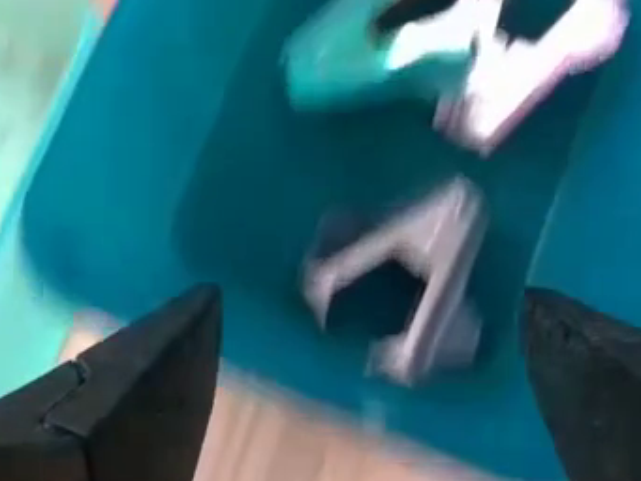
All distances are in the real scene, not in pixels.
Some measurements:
The distance separating point [429, 70] and point [218, 446] is roughly 125mm.
The camera sees point [243, 324] at a depth of 156mm.
In this image, the depth of point [218, 446] is roughly 184mm.
The z-distance from the camera to point [527, 211] is 183mm.
Point [31, 53] sits 196mm from the camera.
The picture puts point [241, 322] at a depth of 159mm.
The distance between the lens and point [307, 38] is 177mm.
Measured from the camera, point [429, 70] is 164mm away.
